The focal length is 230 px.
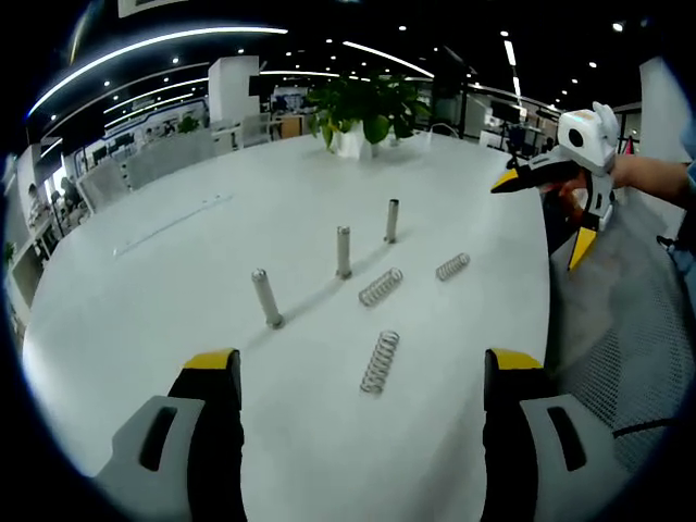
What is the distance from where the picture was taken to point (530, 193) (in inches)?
22.37

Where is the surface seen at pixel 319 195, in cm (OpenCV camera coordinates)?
(-7.2, -11.4, 42.6)

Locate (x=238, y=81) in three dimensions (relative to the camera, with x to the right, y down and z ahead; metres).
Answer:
(-2.529, -3.711, 3.376)

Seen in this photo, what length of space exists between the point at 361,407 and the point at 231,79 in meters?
5.542

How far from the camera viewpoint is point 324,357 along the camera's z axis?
16.8 centimetres

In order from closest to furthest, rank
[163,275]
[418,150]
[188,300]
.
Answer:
[188,300] → [163,275] → [418,150]

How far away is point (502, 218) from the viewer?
389mm

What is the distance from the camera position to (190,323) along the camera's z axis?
179 millimetres

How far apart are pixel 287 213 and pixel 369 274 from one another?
0.630ft

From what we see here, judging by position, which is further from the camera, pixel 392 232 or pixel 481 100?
pixel 481 100

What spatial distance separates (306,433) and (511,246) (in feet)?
1.189

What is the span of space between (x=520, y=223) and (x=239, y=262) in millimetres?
493

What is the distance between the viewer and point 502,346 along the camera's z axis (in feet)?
0.557

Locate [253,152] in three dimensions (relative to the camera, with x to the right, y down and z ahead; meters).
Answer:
(-0.435, -0.430, 0.834)

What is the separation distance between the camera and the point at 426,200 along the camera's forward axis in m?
0.425

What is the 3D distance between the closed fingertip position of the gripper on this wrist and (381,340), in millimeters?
70

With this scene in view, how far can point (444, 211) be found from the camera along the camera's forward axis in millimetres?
387

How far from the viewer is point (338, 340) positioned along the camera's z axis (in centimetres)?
18.1

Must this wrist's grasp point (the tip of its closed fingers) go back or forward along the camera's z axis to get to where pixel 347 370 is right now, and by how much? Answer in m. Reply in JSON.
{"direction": "forward", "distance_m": 0.044}

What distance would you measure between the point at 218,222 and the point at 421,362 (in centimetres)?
36.9

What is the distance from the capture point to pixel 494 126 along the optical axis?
415.3 cm

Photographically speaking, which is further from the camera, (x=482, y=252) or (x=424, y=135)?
(x=424, y=135)

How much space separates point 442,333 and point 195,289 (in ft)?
0.869

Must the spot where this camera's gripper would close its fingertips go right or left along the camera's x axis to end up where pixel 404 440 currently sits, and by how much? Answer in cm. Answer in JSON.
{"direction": "right", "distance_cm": 2.8}

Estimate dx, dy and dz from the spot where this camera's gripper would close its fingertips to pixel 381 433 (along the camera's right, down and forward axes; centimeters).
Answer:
(1.2, 6.0, 0.3)

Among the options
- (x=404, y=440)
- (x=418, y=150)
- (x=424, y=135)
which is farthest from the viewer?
(x=424, y=135)

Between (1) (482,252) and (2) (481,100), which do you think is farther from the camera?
(2) (481,100)
